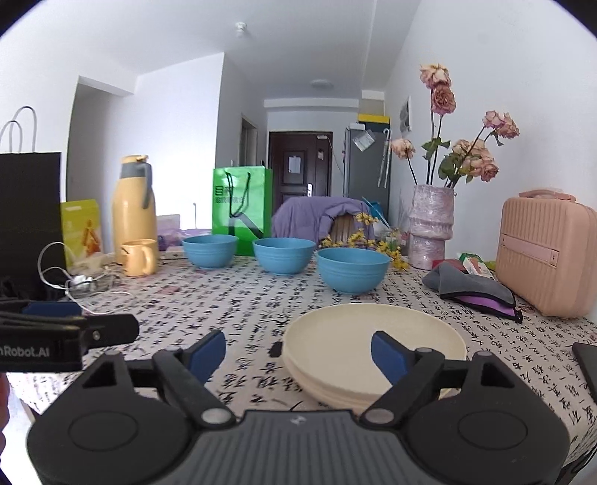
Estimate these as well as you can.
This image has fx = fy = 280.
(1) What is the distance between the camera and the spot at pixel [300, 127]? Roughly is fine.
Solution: 182 inches.
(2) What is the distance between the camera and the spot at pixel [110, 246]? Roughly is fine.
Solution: 126 inches.
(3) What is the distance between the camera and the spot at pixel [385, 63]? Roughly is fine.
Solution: 95 inches.
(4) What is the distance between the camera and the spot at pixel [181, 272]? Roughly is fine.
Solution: 25 inches.
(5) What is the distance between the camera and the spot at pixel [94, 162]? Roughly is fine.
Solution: 116 inches.
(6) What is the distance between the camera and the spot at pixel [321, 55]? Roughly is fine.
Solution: 100 inches.
